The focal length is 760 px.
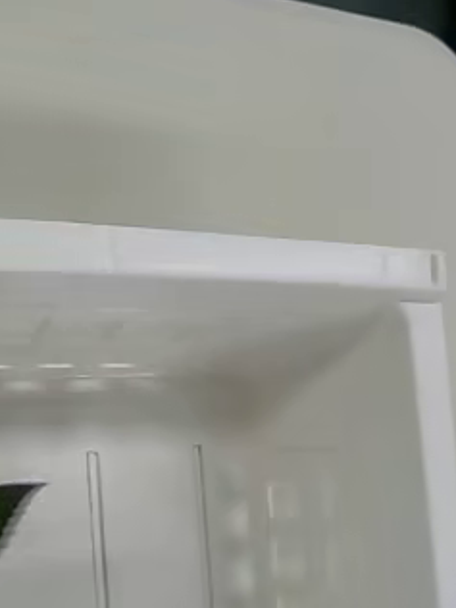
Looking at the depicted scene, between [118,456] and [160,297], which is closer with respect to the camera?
[160,297]

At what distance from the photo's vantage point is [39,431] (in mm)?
297

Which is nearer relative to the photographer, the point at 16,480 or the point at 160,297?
the point at 160,297

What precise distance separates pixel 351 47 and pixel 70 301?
0.888 ft

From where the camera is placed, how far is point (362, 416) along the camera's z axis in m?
0.276

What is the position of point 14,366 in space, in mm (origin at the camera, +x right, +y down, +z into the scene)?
(-81, 24, 281)

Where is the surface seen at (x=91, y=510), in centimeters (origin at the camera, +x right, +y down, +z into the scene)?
(-5.6, 8.5, 30.0)

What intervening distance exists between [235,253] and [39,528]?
14.4cm

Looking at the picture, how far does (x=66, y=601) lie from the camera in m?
0.288

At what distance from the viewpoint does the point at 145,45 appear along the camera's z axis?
14.52 inches

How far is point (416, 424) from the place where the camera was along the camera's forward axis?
0.253m

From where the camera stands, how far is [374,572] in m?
0.264

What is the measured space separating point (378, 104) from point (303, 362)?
0.629 feet

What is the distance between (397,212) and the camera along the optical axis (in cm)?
41.7

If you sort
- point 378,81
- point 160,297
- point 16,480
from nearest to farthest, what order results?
point 160,297, point 16,480, point 378,81

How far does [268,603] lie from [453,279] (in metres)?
0.208

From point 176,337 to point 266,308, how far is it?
0.123ft

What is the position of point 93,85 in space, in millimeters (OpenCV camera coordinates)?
(-61, -98, 351)

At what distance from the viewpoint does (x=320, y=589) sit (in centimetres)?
28.7

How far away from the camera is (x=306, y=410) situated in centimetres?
30.3

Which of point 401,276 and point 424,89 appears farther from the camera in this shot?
point 424,89

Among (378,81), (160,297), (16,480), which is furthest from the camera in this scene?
(378,81)

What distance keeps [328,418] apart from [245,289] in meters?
0.084
